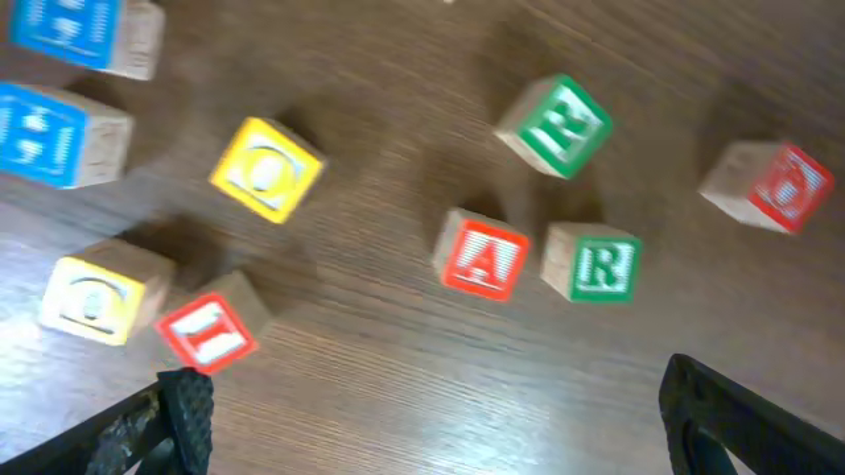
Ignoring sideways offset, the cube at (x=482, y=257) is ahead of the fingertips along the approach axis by 88 mm.
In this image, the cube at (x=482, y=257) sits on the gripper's right.
